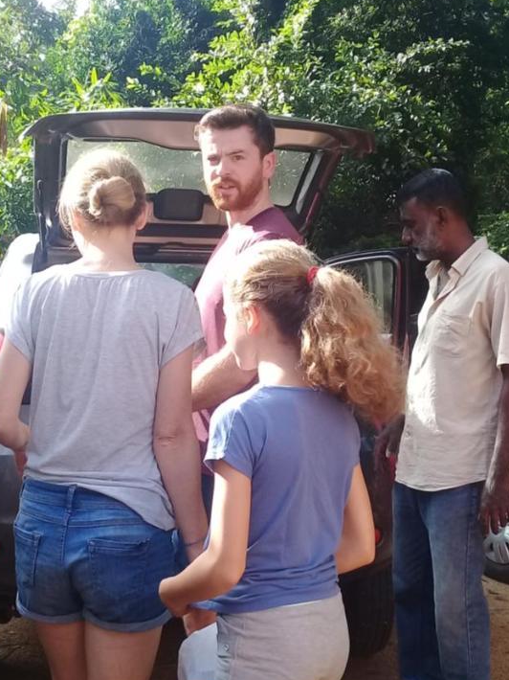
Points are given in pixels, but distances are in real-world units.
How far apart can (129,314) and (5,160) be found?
29.8 ft

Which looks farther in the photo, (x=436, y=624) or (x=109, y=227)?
(x=436, y=624)

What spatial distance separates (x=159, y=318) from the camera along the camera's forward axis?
93.5 inches

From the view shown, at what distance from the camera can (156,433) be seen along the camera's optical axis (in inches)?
95.4

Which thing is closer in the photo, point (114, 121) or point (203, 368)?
point (203, 368)

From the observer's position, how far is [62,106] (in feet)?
38.2

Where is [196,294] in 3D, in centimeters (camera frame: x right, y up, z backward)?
(-17, 13, -300)

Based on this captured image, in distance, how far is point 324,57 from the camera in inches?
648

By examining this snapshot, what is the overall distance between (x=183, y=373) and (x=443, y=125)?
1222cm

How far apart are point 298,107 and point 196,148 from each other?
30.3ft

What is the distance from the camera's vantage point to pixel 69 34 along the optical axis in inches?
732

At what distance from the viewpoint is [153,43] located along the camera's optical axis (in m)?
18.5

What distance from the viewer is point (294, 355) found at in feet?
7.09

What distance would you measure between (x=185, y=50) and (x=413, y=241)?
15459 millimetres

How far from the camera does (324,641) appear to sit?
2077mm

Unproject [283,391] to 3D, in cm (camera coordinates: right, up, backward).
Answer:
(6, -10, -212)

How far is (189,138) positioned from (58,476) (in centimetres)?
167

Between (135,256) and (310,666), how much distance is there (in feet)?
8.58

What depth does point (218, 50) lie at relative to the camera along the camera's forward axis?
14.1m

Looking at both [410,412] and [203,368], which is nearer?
[203,368]

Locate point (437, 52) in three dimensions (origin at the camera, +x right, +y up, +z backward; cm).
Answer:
(273, 428, -1550)
